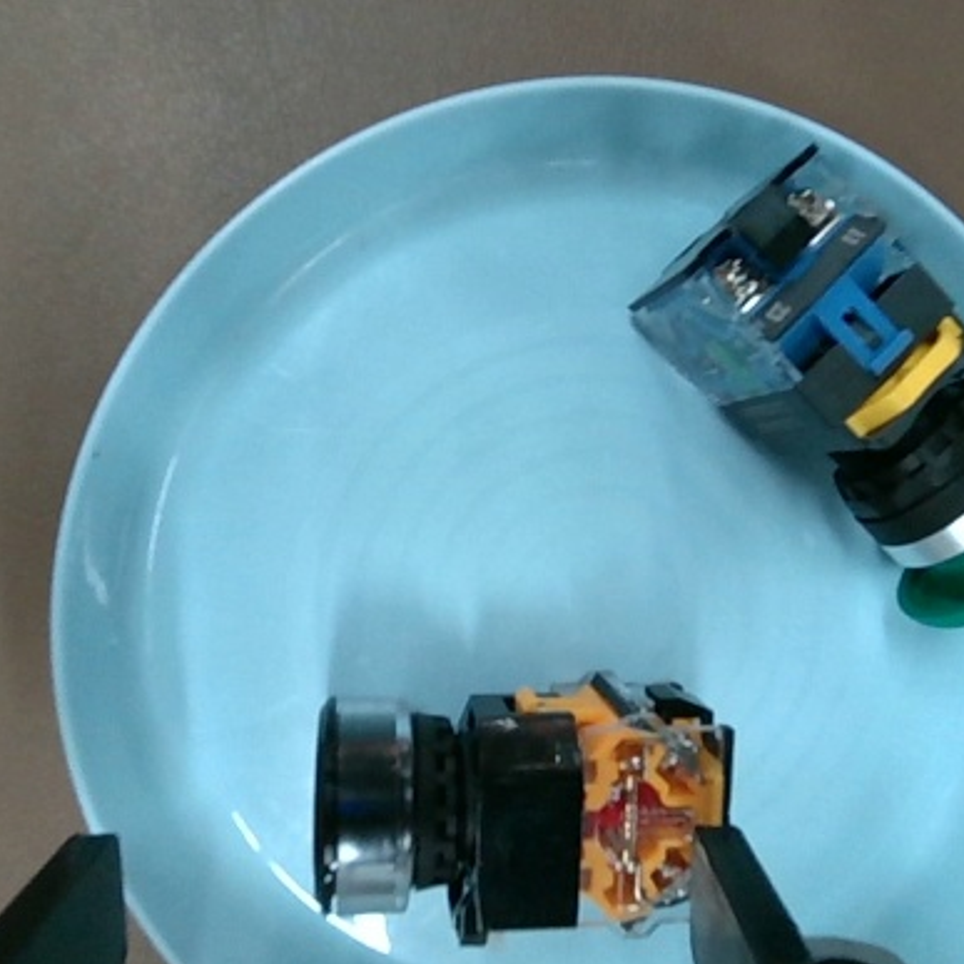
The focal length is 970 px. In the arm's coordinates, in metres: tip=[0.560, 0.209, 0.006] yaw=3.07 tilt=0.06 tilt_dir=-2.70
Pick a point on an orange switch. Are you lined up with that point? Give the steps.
Orange switch: at (519, 810)
Where the gripper would land: (413, 851)
Gap right in the image ≈ 0.016 m
Gap up in the image ≈ 0.013 m
Image right, in the arm's axes = (cos(yaw), sin(yaw)) = (cos(3.07), sin(3.07)) = (-0.997, 0.072)
Image up, in the arm's axes = (-sin(yaw), cos(yaw)) = (-0.072, -0.997)
Move = gap right × image right + gap up × image up = 0.016 × (-0.997, 0.072) + 0.013 × (-0.072, -0.997) = (-0.017, -0.012) m
New position = tip + move = (0.560, 0.209) + (-0.017, -0.012) = (0.543, 0.197) m
Length of the move = √((-0.017)² + (-0.012)²) = 0.021 m
Lined up (within 0.02 m)? 0.021 ≥ 0.02, so no
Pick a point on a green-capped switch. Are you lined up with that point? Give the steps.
Green-capped switch: at (863, 387)
Where the gripper would land: (413, 851)
Gap right in the image ≈ 0.072 m
Gap up in the image ≈ 0.077 m
Image right, in the arm's axes = (cos(yaw), sin(yaw)) = (cos(3.07), sin(3.07)) = (-0.997, 0.072)
Image up, in the arm's axes = (-sin(yaw), cos(yaw)) = (-0.072, -0.997)
Move = gap right × image right + gap up × image up = 0.072 × (-0.997, 0.072) + 0.077 × (-0.072, -0.997) = (-0.077, -0.072) m
New position = tip + move = (0.560, 0.209) + (-0.077, -0.072) = (0.483, 0.137) m
Length of the move = √((-0.077)² + (-0.072)²) = 0.105 m
Lined up (within 0.02 m)? 0.105 ≥ 0.02, so no
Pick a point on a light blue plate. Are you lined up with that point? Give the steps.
Light blue plate: at (290, 499)
Where the gripper would land: (413, 851)
Gap right in the image ≈ -0.021 m
Gap up in the image ≈ 0.060 m
Image right, in the arm's axes = (cos(yaw), sin(yaw)) = (cos(3.07), sin(3.07)) = (-0.997, 0.072)
Image up, in the arm's axes = (-sin(yaw), cos(yaw)) = (-0.072, -0.997)
Move = gap right × image right + gap up × image up = -0.021 × (-0.997, 0.072) + 0.060 × (-0.072, -0.997) = (0.017, -0.061) m
New position = tip + move = (0.560, 0.209) + (0.017, -0.061) = (0.577, 0.148) m
Length of the move = √(0.017² + (-0.061)²) = 0.063 m
Lined up (within 0.02 m)? 0.063 ≥ 0.02, so no
